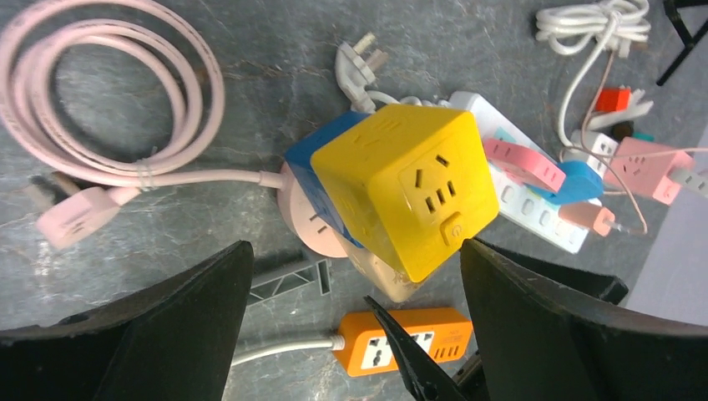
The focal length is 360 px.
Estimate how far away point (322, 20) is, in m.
0.253
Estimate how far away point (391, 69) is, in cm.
29.2
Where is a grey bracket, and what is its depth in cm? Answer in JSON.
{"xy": [305, 271], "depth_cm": 28.8}
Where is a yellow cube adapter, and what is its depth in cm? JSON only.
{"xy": [402, 170], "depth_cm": 13.7}
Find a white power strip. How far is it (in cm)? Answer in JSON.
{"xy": [527, 209], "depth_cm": 38.9}
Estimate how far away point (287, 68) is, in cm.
25.1
